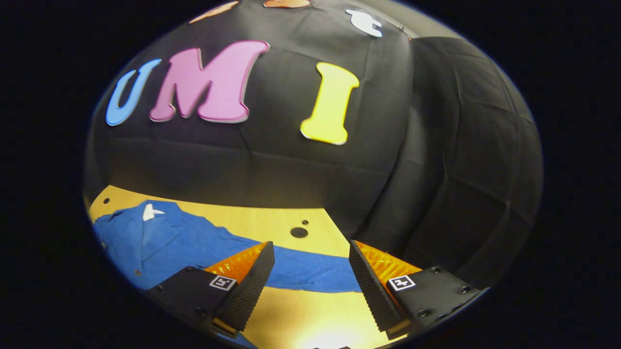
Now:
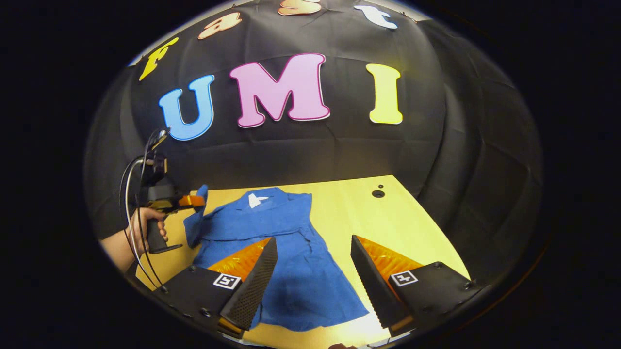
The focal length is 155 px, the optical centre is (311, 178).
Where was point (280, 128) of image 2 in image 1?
[188, 128]
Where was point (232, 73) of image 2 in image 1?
[172, 58]
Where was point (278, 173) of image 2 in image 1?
[180, 185]
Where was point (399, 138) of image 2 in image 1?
[337, 163]
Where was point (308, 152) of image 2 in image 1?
[212, 165]
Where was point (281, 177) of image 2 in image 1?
[183, 191]
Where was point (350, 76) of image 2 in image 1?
[290, 73]
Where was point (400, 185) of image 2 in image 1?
[332, 224]
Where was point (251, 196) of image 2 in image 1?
[148, 206]
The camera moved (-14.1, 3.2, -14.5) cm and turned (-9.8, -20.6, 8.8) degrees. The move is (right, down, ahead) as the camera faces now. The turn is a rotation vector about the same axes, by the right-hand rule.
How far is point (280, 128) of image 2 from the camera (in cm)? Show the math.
In image 1: (188, 128)
Lens distortion: too large to triangulate
Estimated depth: about 55.1 cm
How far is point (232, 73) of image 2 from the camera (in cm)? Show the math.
In image 1: (172, 58)
Lens distortion: too large to triangulate
Estimated depth: about 39.0 cm
